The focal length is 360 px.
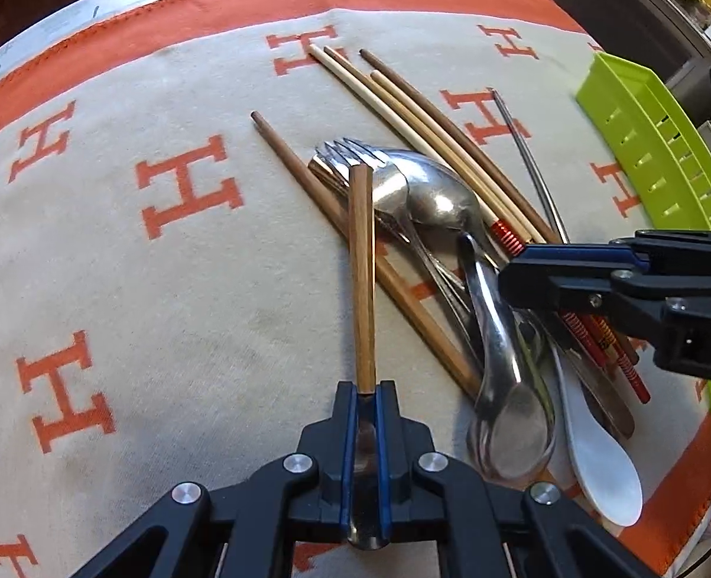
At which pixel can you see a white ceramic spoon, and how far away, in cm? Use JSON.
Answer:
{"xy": [602, 454], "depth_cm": 12.3}

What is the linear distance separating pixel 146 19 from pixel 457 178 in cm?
24.5

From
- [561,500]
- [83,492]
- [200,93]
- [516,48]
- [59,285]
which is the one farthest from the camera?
[516,48]

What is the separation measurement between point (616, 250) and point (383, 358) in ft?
0.333

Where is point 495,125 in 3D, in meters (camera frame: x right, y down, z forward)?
(0.079, -0.094, 0.184)

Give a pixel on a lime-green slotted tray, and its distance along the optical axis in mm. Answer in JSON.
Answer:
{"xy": [660, 140], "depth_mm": 158}

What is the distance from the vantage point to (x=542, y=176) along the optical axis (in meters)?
0.179

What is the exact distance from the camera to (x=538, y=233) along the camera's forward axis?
15.7cm

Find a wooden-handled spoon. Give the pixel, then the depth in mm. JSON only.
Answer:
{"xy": [362, 276], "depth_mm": 132}

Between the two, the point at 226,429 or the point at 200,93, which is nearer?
the point at 226,429

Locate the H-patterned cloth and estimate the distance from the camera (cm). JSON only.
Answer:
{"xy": [140, 289], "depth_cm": 12.6}

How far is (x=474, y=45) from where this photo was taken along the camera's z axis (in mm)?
209

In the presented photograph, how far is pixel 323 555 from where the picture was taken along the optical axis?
0.108 meters

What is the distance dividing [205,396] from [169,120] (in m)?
0.132

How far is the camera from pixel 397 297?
0.458 feet

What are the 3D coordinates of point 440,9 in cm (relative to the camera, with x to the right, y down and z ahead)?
(6.5, -22.2, 22.1)

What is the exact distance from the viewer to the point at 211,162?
147mm

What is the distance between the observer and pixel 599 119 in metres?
0.201

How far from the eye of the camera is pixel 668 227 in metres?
0.175

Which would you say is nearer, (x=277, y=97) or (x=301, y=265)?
(x=301, y=265)

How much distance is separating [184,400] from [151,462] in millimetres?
28
